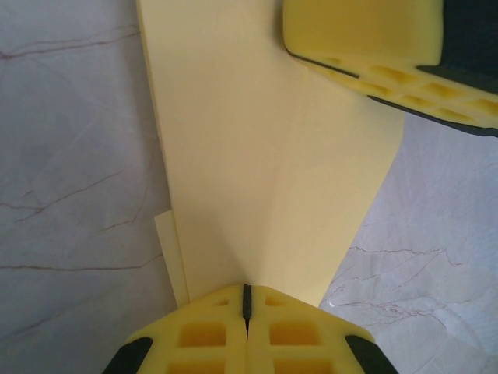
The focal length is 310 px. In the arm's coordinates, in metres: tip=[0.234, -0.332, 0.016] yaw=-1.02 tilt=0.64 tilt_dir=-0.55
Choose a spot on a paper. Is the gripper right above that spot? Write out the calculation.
Paper: pixel (264, 156)
Where the gripper would land: (242, 300)
Gap right in the picture ≈ 0.007 m
Gap up in the picture ≈ 0.045 m
Picture right, in the arm's axes = (cos(yaw), sin(yaw)) = (cos(-1.02), sin(-1.02)) = (0.523, -0.852)
Picture up, in the arm's axes = (-sin(yaw), cos(yaw)) = (0.852, 0.523)
Move = gap right × picture right + gap up × picture up = 0.007 × (0.523, -0.852) + 0.045 × (0.852, 0.523) = (0.042, 0.018) m
Goal = tip + move = (0.234, -0.332) + (0.042, 0.018) = (0.276, -0.314) m
Length of the move = √(0.042² + 0.018²) = 0.046 m
Lined up (within 0.02 m)? 0.046 ≥ 0.02, so no
